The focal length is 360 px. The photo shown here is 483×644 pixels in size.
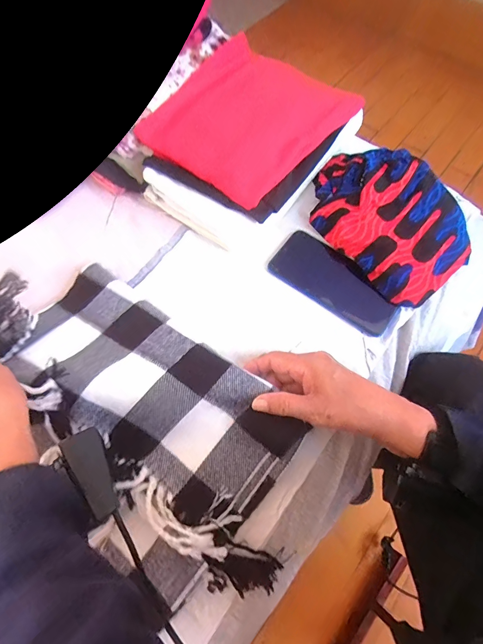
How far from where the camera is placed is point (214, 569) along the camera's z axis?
32.6 cm

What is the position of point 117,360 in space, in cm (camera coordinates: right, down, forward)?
(-12.6, 3.9, 36.2)

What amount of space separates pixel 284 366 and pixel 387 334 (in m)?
0.148

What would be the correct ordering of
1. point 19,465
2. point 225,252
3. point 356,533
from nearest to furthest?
1. point 19,465
2. point 225,252
3. point 356,533

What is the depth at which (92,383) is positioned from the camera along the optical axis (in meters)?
0.346

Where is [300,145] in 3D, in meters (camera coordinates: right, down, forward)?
(0.075, -0.224, 0.452)

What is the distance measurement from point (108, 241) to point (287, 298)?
0.836ft

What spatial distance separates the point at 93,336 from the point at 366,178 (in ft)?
1.267

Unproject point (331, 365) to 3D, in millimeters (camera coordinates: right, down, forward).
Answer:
(90, 44, 354)

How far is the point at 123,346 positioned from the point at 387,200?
36.6 centimetres

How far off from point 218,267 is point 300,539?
1.095ft

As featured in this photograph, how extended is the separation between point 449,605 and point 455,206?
18.71 inches

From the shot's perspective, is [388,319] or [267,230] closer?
[388,319]

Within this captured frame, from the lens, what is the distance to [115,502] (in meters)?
0.277

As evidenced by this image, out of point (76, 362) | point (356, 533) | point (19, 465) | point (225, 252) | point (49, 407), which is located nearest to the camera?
point (19, 465)

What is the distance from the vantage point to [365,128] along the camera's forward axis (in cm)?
150.9

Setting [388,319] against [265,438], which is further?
[388,319]

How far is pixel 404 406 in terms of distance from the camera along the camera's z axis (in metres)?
0.336

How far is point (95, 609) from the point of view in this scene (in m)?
0.216

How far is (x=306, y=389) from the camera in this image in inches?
14.20

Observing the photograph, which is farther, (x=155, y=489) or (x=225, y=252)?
(x=225, y=252)

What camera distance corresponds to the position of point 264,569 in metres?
0.348

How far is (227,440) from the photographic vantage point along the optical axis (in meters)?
0.365
